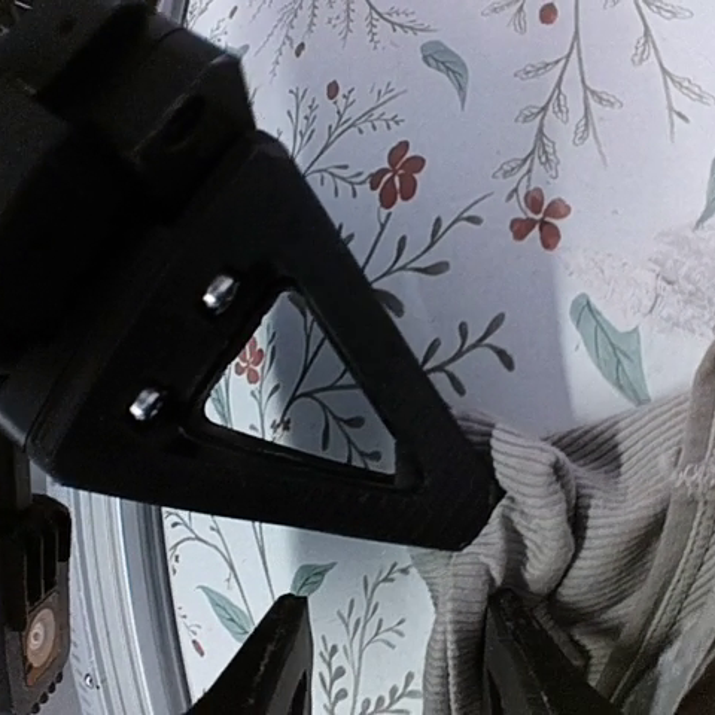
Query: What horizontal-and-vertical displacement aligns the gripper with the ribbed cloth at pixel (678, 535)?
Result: 4.8cm to the right, 2.8cm up
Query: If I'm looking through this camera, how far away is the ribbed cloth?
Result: 7.2cm
